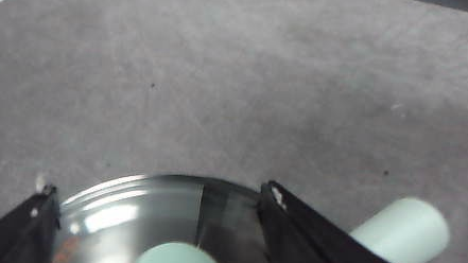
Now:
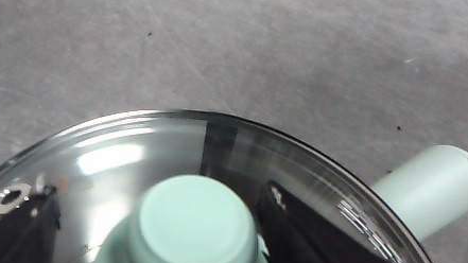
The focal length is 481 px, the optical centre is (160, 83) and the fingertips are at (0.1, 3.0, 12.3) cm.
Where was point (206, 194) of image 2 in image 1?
[187, 261]
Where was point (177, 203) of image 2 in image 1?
out of view
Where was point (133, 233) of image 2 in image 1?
out of view
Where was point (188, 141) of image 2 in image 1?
[185, 201]
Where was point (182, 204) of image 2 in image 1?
out of view
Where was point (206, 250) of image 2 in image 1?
out of view
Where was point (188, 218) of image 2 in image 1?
out of view
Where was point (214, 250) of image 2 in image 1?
out of view
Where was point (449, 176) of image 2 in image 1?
[412, 227]
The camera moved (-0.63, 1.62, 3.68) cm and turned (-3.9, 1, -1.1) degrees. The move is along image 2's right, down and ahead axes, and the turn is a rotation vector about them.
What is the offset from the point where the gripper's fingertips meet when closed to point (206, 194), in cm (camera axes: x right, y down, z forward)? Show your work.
Same point in image 1: (187, 261)
Lens distortion: small
Corrected for the turn = (187, 261) rotated by (3.9, -1, 1.1) degrees = (175, 225)
Parallax in x = 175 - 206 = -31 px
Pixels from centre = 175 - 160 = 15 px
Depth = (focal length × move right - pixels from centre × move ahead) / parallax = (481 × (-0.63) - 15 × 3.68) / (-31) = (-303.03 - 55.2) / (-31) = -358.23 / (-31) = 11.6 cm
Right of the camera = (x - centre x) × depth / focal length = (206 - 160) × 11.6 / 481 = 1.1 cm
Down from the camera = (y - centre y) × depth / focal length = (194 - 83) × 11.6 / 481 = 2.7 cm
Offset = (right, down, depth) - fingertips = (1.1, 2.7, 11.6) - (0.1, 3.0, 12.3) = (1.0, -0.3, -0.7) cm
Is that point where the fingertips would close? yes
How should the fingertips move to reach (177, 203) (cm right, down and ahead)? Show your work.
Same point in image 1: out of view, so can't triangulate
Depth ≈ 11.4 cm
Right of the camera = (x - centre x) × depth / focal length = (177 - 160) × 11.4 / 481 = 0.4 cm
Down from the camera = (y - centre y) × depth / focal length = (203 - 83) × 11.4 / 481 = 2.8 cm
Offset = (right, down, depth) - fingertips = (0.4, 2.8, 11.4) - (0.1, 3.0, 12.3) = (0.3, -0.2, -0.9) cm
Is that point where the fingertips would close? yes
